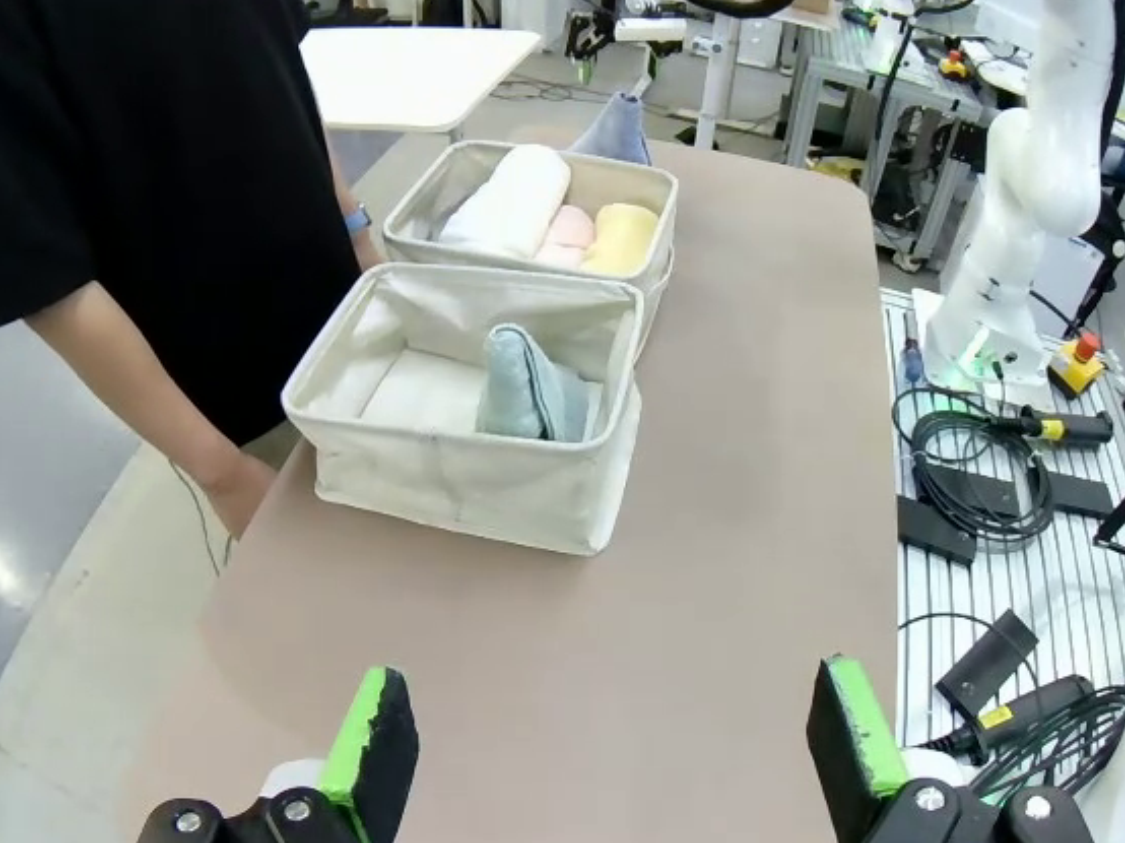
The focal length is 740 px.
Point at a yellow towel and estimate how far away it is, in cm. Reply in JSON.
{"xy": [624, 238], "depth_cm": 78.2}
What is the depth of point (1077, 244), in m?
1.89
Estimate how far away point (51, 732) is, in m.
1.27
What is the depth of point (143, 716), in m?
1.34
